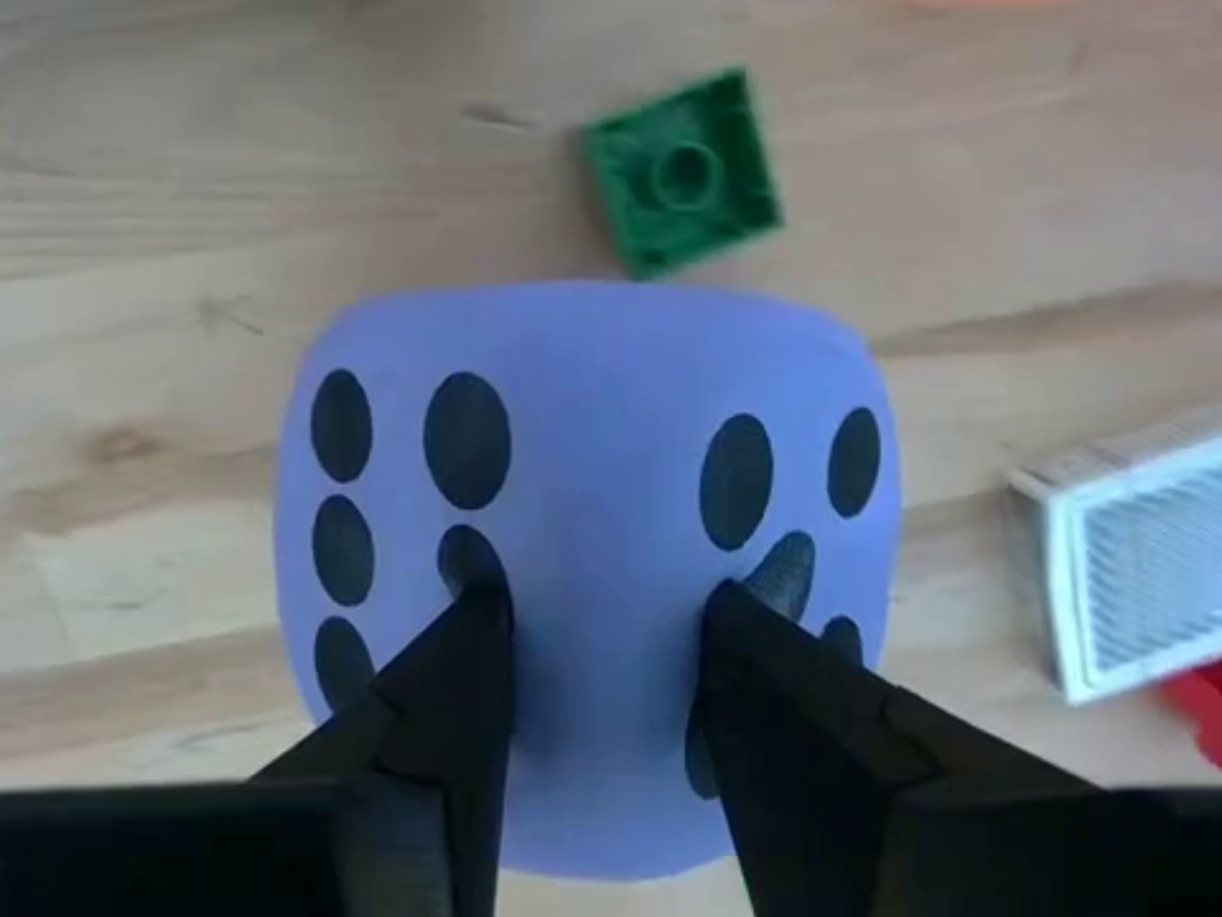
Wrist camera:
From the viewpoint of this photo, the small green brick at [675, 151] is 16.0 cm away.
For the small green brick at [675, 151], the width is 3.2 cm.
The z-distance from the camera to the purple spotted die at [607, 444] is 9.2 cm.
